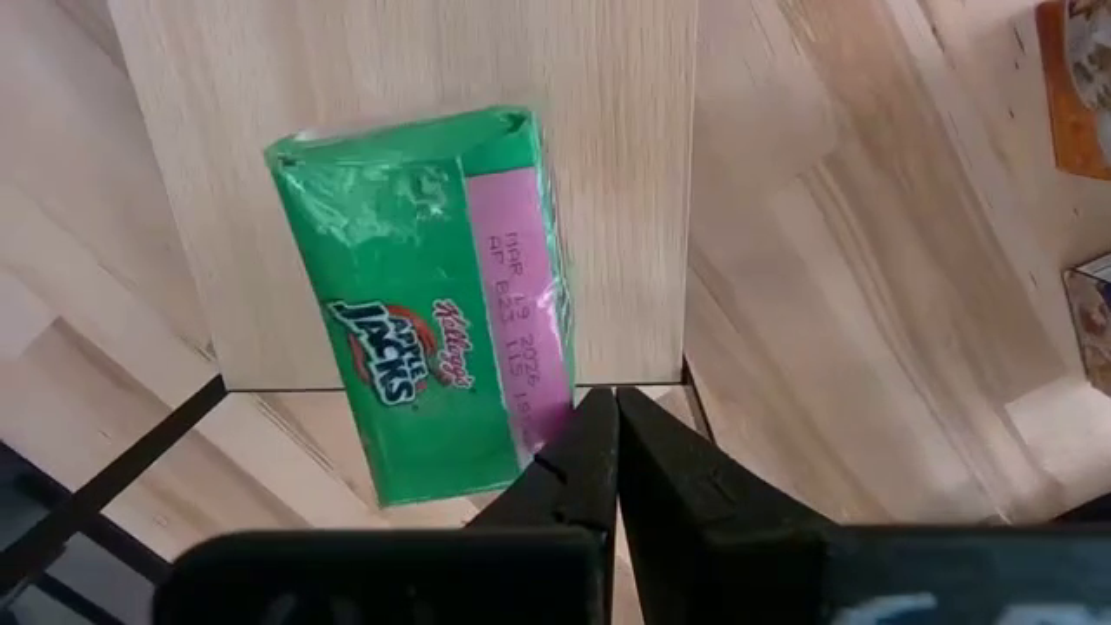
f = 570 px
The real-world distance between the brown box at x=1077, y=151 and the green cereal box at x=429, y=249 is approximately 0.277 m.
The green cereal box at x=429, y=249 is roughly 0.041 m across.
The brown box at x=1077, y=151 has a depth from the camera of 0.230 m.
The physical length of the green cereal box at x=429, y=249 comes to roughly 0.067 m.
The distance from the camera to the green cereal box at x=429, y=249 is 0.090 m.
